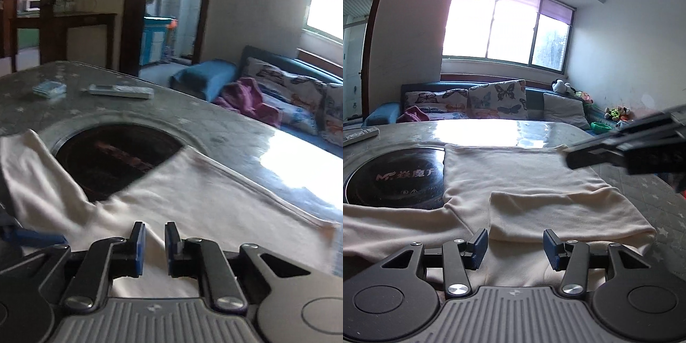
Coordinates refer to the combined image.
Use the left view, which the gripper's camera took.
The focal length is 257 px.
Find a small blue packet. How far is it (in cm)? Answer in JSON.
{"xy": [49, 88], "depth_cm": 57.7}
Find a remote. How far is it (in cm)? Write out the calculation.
Location: (120, 90)
Edge pixels: (87, 88), (153, 94)
Size in the image = √((153 − 87)² + (94 − 88)²) = 66 px
Actual size ≈ 16.7 cm
Distance = focal length × actual size ÷ size in the image = 257 × 16.7 ÷ 66 = 65.0 cm
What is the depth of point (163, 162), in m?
0.413
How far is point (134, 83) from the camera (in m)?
0.706
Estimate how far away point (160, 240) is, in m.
0.273
